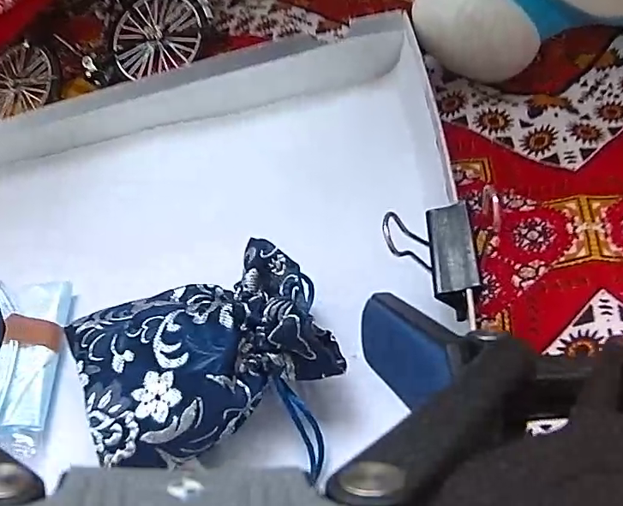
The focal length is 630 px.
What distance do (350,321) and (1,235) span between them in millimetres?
202

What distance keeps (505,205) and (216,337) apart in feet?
0.391

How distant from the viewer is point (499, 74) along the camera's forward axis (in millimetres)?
271

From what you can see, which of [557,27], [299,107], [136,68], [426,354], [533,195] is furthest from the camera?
[136,68]

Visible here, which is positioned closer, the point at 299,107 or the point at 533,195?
the point at 533,195

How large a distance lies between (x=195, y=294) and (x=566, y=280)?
131mm

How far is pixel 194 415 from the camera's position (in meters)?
0.191

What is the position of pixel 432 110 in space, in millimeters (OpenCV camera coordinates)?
(47, -53, 239)

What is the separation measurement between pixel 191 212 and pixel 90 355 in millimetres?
94

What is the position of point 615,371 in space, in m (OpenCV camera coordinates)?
(0.045, 0.019, 0.085)

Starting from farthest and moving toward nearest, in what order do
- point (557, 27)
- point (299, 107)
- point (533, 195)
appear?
point (299, 107), point (557, 27), point (533, 195)

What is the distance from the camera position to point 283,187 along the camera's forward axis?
281mm

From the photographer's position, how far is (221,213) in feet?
0.923

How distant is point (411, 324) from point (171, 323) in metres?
0.111

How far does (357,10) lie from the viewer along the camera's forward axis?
34.8cm

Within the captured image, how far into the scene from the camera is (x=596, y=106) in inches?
10.08

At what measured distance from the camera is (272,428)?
21.1 cm

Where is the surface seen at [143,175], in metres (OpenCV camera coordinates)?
(-0.084, -0.039, 0.312)

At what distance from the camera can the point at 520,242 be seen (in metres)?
0.228

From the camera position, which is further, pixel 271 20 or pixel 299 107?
pixel 271 20

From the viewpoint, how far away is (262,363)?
0.202 m

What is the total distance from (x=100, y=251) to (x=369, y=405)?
6.03 inches

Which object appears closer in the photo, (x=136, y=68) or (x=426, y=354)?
(x=426, y=354)
